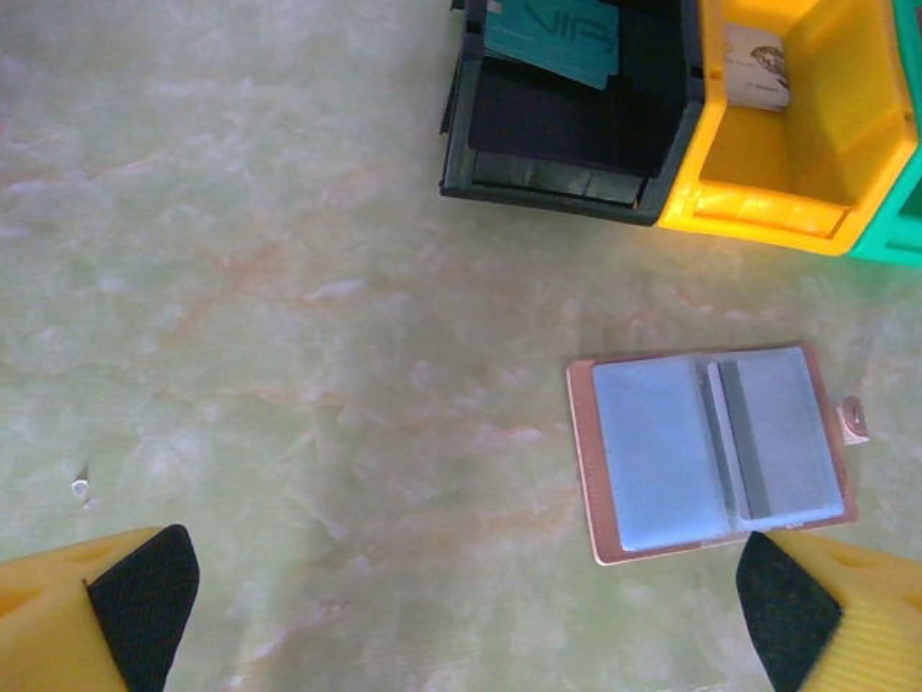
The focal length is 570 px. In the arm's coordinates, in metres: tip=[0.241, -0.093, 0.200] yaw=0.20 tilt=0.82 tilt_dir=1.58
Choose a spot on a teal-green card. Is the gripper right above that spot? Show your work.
Teal-green card: at (555, 35)
Going straight down, the gripper lands at: (391, 518)
Offset right in the image ≈ 0.086 m
Offset up in the image ≈ 0.287 m
Image right, in the arm's axes = (cos(yaw), sin(yaw)) = (cos(0.20), sin(0.20)) = (0.980, 0.199)
Image up, in the arm's axes = (-sin(yaw), cos(yaw)) = (-0.199, 0.980)
Move = offset right * image right + offset up * image up = 0.086 * (0.980, 0.199) + 0.287 * (-0.199, 0.980) = (0.027, 0.298) m
New position = tip + move = (0.241, -0.093) + (0.027, 0.298) = (0.268, 0.205) m
Length of the move = sqrt(0.027^2 + 0.298^2) = 0.299 m
Lined up (within 0.02 m)? 0.299 >= 0.02, so no
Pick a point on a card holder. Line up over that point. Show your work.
Card holder: at (713, 451)
Going straight down, the gripper lands at: (391, 518)
Offset right in the image ≈ 0.170 m
Offset up in the image ≈ 0.036 m
Image right, in the arm's axes = (cos(yaw), sin(yaw)) = (cos(0.20), sin(0.20)) = (0.980, 0.199)
Image up, in the arm's axes = (-sin(yaw), cos(yaw)) = (-0.199, 0.980)
Move = offset right * image right + offset up * image up = 0.170 * (0.980, 0.199) + 0.036 * (-0.199, 0.980) = (0.159, 0.069) m
New position = tip + move = (0.241, -0.093) + (0.159, 0.069) = (0.400, -0.024) m
Length of the move = sqrt(0.159^2 + 0.069^2) = 0.173 m
Lined up to begin with (within 0.02 m)? 0.173 >= 0.02, so no
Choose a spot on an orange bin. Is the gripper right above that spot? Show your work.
Orange bin: at (778, 160)
Going straight down, the gripper lands at: (391, 518)
Offset right in the image ≈ 0.241 m
Offset up in the image ≈ 0.226 m
Image right, in the arm's axes = (cos(yaw), sin(yaw)) = (cos(0.20), sin(0.20)) = (0.980, 0.199)
Image up, in the arm's axes = (-sin(yaw), cos(yaw)) = (-0.199, 0.980)
Move = offset right * image right + offset up * image up = 0.241 * (0.980, 0.199) + 0.226 * (-0.199, 0.980) = (0.191, 0.269) m
New position = tip + move = (0.241, -0.093) + (0.191, 0.269) = (0.432, 0.176) m
Length of the move = sqrt(0.191^2 + 0.269^2) = 0.330 m
Lined up (within 0.02 m)? 0.330 >= 0.02, so no
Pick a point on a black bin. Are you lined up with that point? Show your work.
Black bin: at (562, 130)
Going straight down, the gripper lands at: (391, 518)
Offset right in the image ≈ 0.091 m
Offset up in the image ≈ 0.225 m
Image right, in the arm's axes = (cos(yaw), sin(yaw)) = (cos(0.20), sin(0.20)) = (0.980, 0.199)
Image up, in the arm's axes = (-sin(yaw), cos(yaw)) = (-0.199, 0.980)
Move = offset right * image right + offset up * image up = 0.091 * (0.980, 0.199) + 0.225 * (-0.199, 0.980) = (0.044, 0.239) m
New position = tip + move = (0.241, -0.093) + (0.044, 0.239) = (0.285, 0.146) m
Length of the move = sqrt(0.044^2 + 0.239^2) = 0.243 m
Lined up (within 0.02 m)? 0.243 >= 0.02, so no
